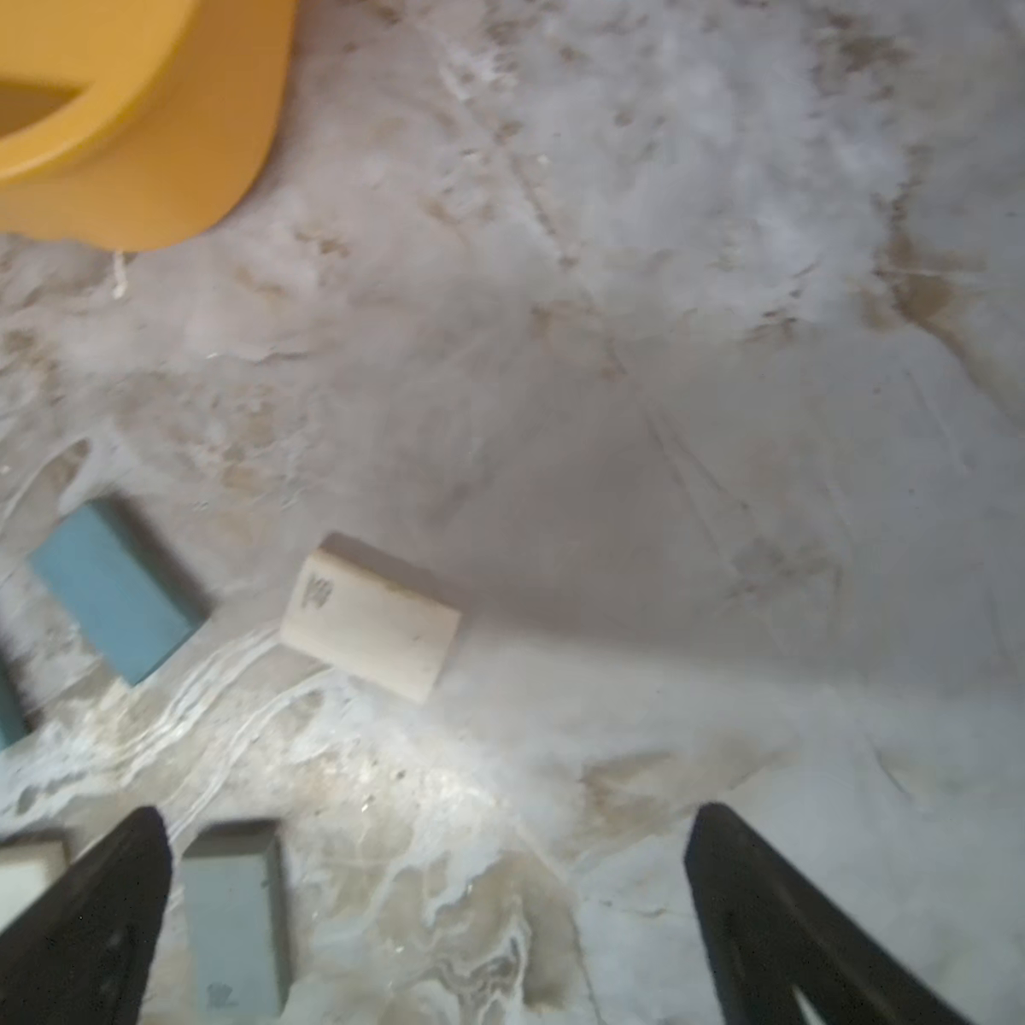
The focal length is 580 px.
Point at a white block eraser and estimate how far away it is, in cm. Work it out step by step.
Position in the image: (372, 628)
Opposite edges: (293, 591), (444, 661)
Apparent span = √((444 − 293)² + (661 − 591)²) = 166 px
Real span ≈ 4.3 cm
Distance = focal length × real span ÷ apparent span = 580 × 4.3 ÷ 166 = 15.0 cm
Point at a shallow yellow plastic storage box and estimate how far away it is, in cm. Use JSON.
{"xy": [37, 155], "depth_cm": 9.3}
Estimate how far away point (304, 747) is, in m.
0.165
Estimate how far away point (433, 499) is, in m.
0.159
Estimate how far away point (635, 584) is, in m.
0.157
